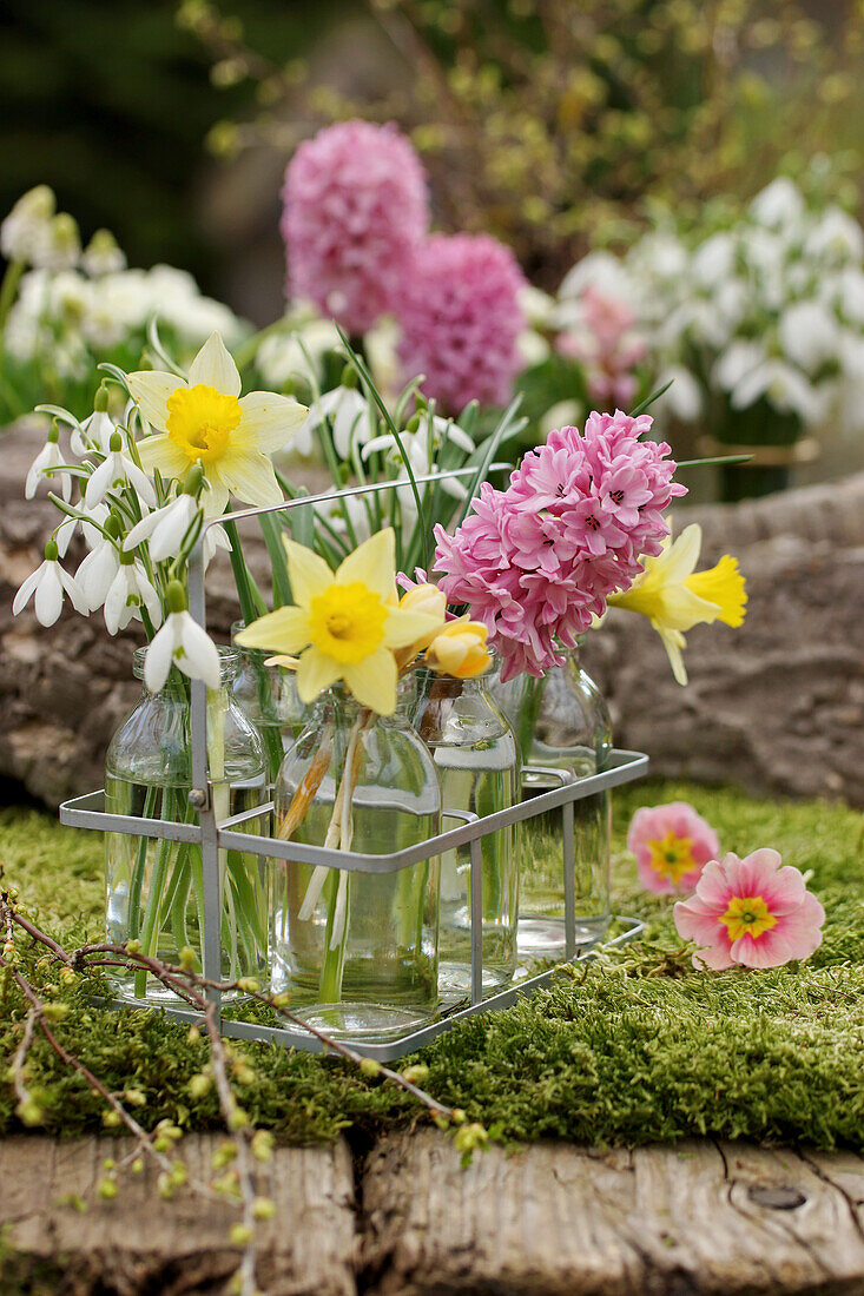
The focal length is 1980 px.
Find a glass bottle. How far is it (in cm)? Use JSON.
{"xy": [357, 911], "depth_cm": 57.6}
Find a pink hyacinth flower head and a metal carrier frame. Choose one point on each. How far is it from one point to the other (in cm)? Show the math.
Pink hyacinth flower head: pixel (355, 219), depth ~ 95.8 cm
Metal carrier frame: pixel (350, 859), depth ~ 54.9 cm
Difference across the image ~ 26.7 cm
Depth difference = 95.8 - 54.9 = 40.9 cm
Total distance = sqrt(difference across the image**2 + depth difference**2) = sqrt(26.7**2 + 40.9**2) = 48.8 cm
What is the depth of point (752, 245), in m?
1.19
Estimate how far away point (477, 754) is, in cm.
61.2
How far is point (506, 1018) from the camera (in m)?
0.60
